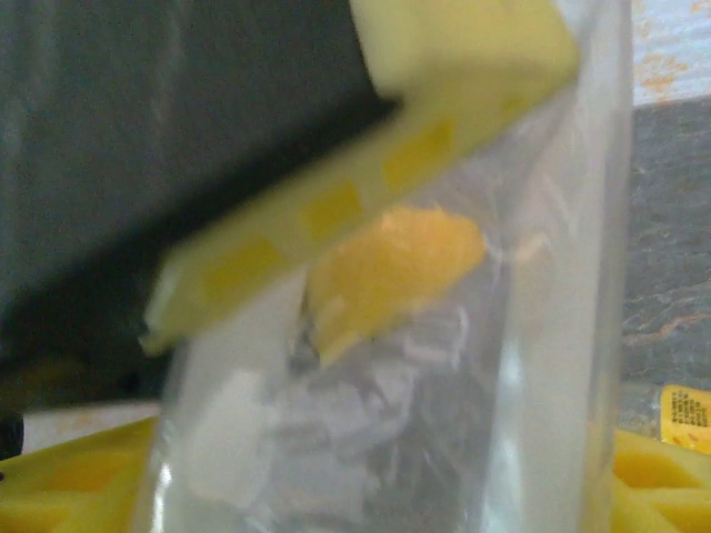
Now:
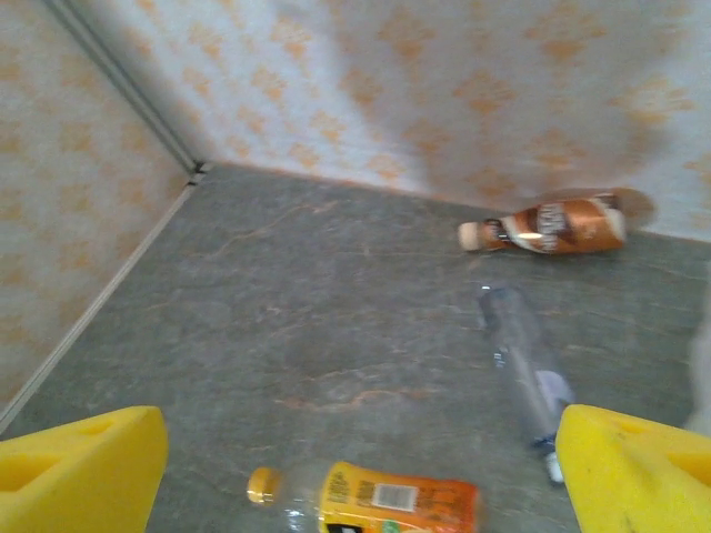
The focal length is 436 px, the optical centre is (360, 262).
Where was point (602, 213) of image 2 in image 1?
out of view
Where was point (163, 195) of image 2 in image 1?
hidden
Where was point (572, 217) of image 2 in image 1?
out of view
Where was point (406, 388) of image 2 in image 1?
out of view
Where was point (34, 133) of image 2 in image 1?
hidden
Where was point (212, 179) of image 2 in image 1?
hidden
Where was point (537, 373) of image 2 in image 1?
out of view
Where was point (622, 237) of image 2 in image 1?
out of view
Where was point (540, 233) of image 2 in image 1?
out of view
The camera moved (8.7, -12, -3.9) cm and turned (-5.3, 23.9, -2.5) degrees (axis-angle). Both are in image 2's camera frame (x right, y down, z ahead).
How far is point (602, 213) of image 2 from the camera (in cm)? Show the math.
Same point in image 1: out of view, so can't triangulate
Depth ≈ 42.4 cm
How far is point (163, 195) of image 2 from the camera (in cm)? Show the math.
Same point in image 1: hidden, so can't triangulate
Depth ≈ 81.0 cm
